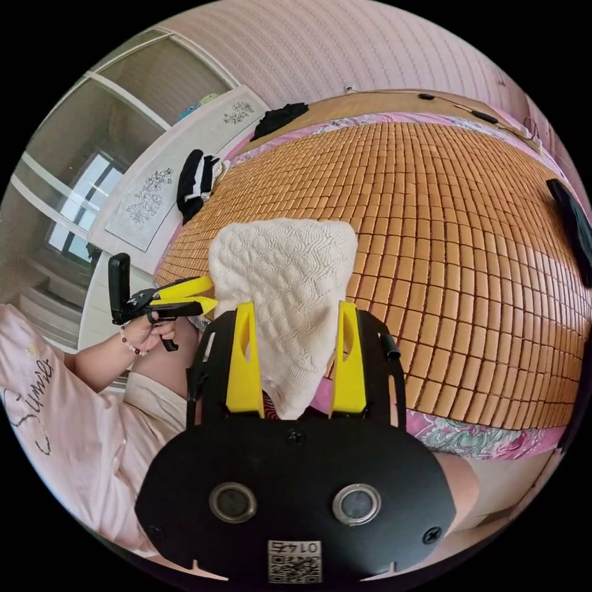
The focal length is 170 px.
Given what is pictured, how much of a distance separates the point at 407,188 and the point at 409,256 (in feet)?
0.611

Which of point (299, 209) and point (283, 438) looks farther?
point (299, 209)

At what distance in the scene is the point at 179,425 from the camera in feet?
0.919

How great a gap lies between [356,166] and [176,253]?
3.031 feet

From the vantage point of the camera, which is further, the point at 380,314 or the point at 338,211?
the point at 338,211

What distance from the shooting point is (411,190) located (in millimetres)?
279

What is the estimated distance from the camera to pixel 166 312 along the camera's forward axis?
0.219 meters

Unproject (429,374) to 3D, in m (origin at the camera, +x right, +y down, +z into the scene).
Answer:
(0.179, 0.097, 0.181)

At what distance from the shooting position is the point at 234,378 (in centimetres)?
6.8

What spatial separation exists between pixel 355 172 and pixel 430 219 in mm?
250

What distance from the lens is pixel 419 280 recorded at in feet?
0.746

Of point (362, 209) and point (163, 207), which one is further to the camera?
point (163, 207)

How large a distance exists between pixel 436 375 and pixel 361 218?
30.7cm

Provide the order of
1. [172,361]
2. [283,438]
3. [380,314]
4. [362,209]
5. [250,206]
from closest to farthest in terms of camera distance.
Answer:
[283,438], [380,314], [362,209], [172,361], [250,206]

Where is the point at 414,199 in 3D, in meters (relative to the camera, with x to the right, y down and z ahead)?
(0.241, -0.211, 0.269)

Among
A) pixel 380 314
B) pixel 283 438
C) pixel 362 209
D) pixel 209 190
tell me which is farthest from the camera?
pixel 209 190

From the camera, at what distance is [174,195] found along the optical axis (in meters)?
0.914

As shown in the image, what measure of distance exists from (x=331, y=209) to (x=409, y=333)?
0.303 m

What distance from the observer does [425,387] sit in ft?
0.586

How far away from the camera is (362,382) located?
0.066m

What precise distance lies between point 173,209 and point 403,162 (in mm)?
1358

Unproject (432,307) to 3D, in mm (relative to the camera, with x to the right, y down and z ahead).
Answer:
(197, 7, 207)

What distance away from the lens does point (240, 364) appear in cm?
7.4
